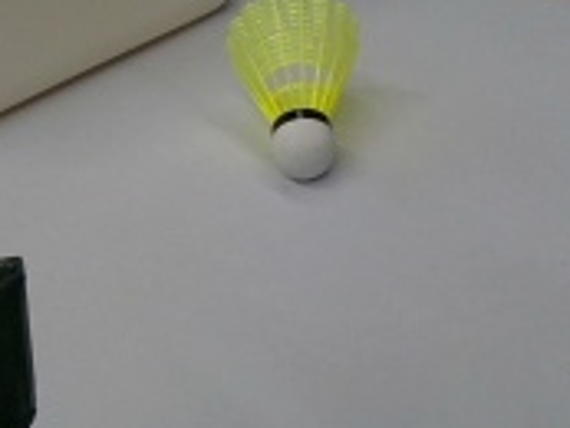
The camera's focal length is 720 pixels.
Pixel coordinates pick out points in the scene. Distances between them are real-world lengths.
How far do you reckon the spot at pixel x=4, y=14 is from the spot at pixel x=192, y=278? It comes to 19.1 cm.
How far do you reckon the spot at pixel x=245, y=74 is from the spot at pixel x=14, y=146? It comes to 12.9 cm.
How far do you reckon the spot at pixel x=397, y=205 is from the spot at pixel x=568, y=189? It comes to 6.8 cm.
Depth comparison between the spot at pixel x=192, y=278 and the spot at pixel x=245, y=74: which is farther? The spot at pixel x=245, y=74 lies farther out.
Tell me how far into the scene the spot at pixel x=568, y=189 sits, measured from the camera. The spot at pixel x=568, y=189 sits about 27.8 cm away.
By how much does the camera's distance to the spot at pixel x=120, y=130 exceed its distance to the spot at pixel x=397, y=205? Approximately 8.0 cm.
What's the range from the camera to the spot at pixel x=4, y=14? The depth is 36.7 cm.
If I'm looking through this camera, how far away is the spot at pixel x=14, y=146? Its depth is about 36.9 cm.
